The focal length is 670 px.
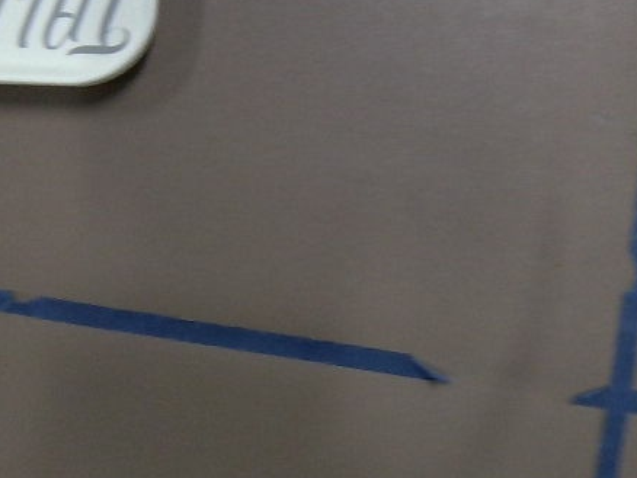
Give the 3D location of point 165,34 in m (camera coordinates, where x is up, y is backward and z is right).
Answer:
(0.092, -0.299, -0.069)

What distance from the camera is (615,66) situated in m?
0.288

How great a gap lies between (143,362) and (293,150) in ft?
0.374

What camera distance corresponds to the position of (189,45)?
298mm

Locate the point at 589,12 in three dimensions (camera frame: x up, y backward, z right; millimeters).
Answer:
(99, -289, 118)

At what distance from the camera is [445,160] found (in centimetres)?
29.2

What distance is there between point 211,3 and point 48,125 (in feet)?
0.300

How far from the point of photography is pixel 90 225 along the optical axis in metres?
0.300

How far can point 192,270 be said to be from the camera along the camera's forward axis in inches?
11.71

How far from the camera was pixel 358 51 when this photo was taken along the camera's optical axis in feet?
0.965

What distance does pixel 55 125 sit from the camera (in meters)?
0.301

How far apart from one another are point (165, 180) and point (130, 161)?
0.059 feet

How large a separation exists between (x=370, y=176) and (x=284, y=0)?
0.288ft

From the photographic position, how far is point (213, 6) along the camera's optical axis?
29.8 cm

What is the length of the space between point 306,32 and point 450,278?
126 mm

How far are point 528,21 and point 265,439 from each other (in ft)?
0.707

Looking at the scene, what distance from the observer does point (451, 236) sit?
0.957 ft

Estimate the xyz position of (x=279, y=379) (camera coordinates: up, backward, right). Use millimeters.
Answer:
(-61, -295, -17)
